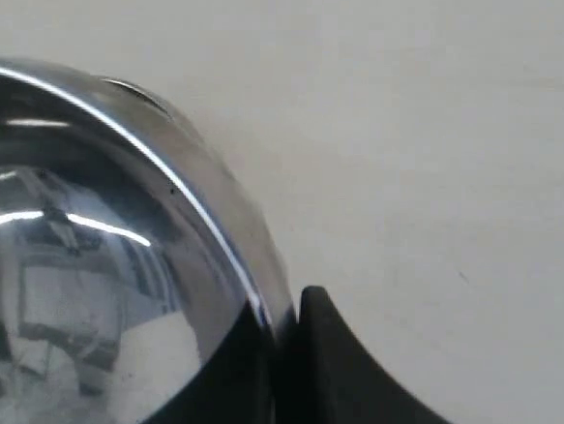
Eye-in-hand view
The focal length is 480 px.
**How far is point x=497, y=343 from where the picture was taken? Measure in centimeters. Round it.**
Point x=497, y=343 sits about 26 centimeters away.

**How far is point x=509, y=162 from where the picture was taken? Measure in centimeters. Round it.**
Point x=509, y=162 sits about 26 centimeters away.

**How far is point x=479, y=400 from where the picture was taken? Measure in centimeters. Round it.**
Point x=479, y=400 sits about 27 centimeters away.

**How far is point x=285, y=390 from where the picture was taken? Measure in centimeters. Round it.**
Point x=285, y=390 sits about 10 centimeters away.

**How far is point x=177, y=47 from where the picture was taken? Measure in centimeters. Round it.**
Point x=177, y=47 sits about 32 centimeters away.

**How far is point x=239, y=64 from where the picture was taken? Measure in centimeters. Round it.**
Point x=239, y=64 sits about 31 centimeters away.

